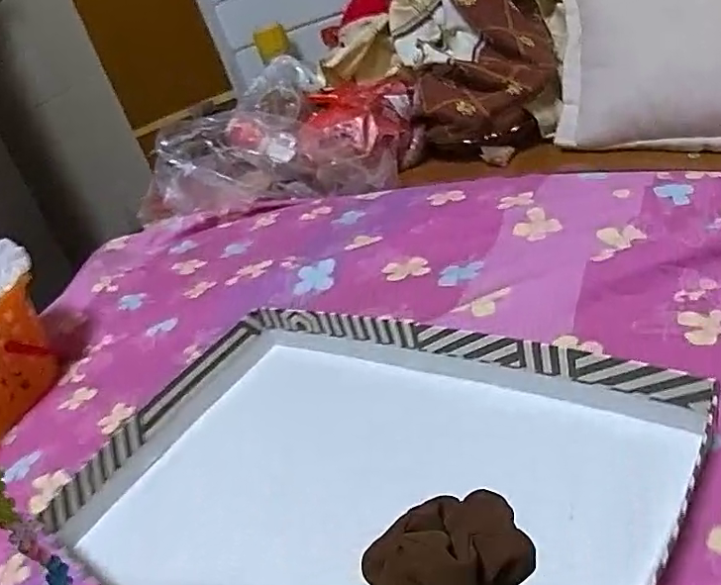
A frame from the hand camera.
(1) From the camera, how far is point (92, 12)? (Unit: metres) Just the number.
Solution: 1.28
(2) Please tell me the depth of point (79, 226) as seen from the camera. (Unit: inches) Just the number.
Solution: 66
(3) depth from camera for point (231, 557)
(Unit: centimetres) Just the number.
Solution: 29
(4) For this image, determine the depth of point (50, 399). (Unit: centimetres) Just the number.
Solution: 57
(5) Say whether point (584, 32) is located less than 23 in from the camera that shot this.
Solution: nope
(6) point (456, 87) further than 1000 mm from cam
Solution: nope
